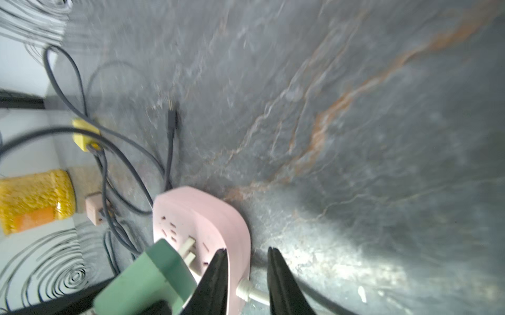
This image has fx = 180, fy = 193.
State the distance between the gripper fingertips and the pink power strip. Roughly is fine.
Something like 0.06 metres.

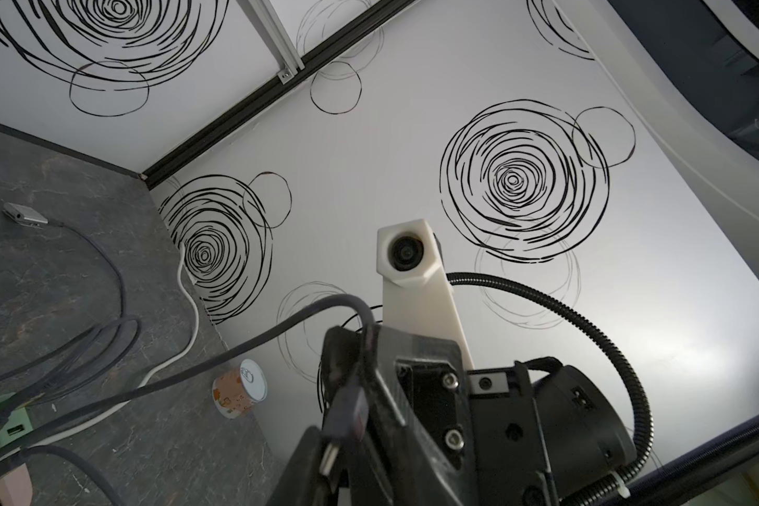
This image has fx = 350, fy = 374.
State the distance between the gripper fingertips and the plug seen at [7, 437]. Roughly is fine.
Something like 0.34 metres.

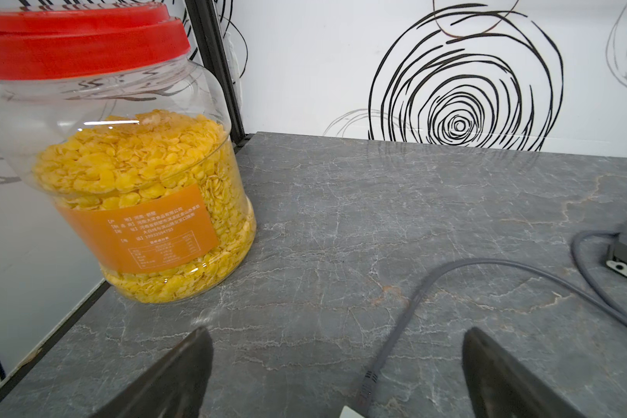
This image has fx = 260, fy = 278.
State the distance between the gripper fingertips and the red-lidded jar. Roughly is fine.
Something like 0.18 metres.

